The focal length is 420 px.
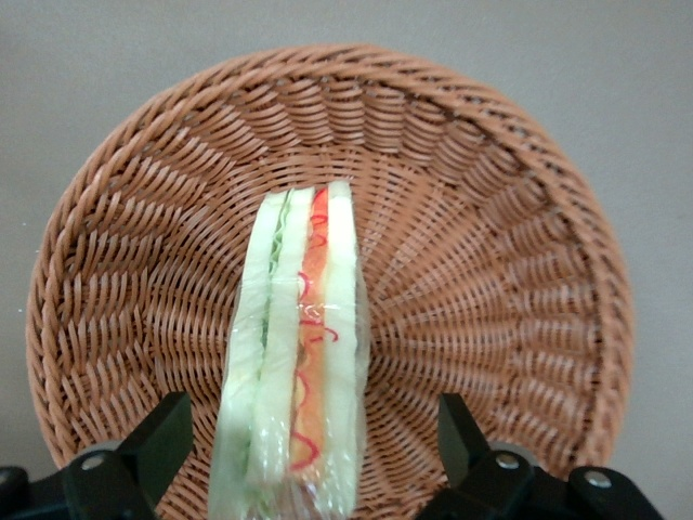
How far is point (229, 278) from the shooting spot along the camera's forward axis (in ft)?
0.795

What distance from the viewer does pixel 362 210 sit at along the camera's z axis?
235mm

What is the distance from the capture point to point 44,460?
0.871 ft

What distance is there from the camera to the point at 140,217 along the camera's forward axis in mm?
218

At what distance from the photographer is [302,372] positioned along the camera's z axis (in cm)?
15.0

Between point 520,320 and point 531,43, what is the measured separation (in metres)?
0.158

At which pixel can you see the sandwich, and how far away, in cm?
(298, 358), 15.2 cm

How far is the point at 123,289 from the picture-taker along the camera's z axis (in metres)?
0.229

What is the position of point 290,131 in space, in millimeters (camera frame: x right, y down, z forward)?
(-31, -70, 220)

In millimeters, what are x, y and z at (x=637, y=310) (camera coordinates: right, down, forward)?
(177, 28, 257)

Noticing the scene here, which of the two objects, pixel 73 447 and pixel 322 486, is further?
pixel 73 447

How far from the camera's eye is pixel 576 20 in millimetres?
238

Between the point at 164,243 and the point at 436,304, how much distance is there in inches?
6.27

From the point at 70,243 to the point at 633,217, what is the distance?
30.8 cm

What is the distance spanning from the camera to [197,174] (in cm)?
22.3

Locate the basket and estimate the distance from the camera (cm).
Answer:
(487, 249), 23.6 cm

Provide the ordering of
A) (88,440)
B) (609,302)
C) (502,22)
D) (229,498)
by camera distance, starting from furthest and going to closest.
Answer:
(502,22) > (88,440) > (609,302) > (229,498)

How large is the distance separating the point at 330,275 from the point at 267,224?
4.1 centimetres

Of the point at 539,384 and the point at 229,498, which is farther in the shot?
the point at 539,384
